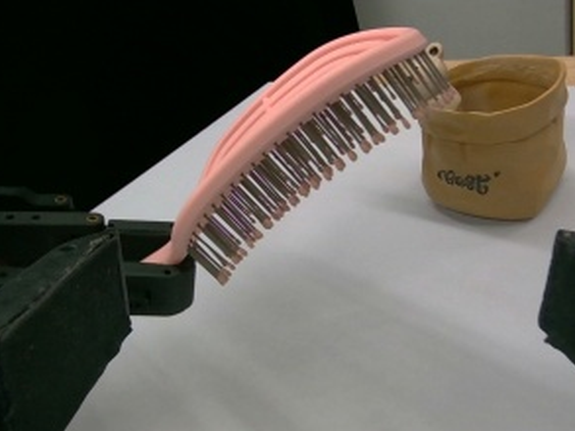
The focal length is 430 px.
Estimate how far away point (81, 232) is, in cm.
18.9
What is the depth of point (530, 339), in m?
0.198
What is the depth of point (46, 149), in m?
1.110
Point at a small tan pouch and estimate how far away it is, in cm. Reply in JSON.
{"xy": [495, 138], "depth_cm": 22.1}
